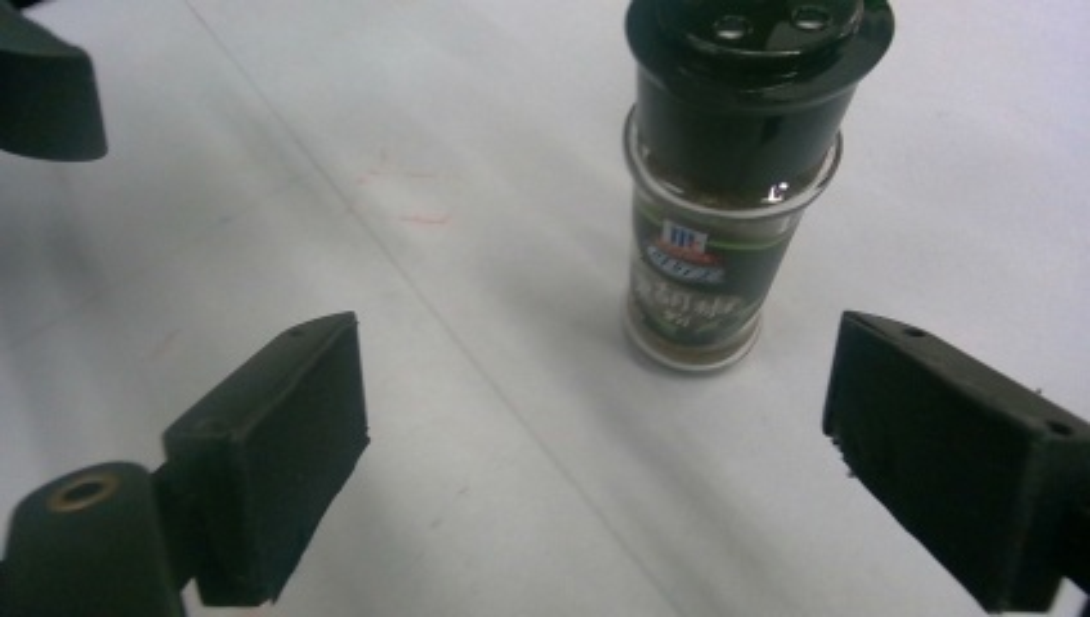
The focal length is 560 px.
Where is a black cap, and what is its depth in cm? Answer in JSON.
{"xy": [754, 65], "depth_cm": 8.3}
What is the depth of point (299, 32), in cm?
28.7
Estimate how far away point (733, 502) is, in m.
0.148
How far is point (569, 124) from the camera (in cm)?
22.9
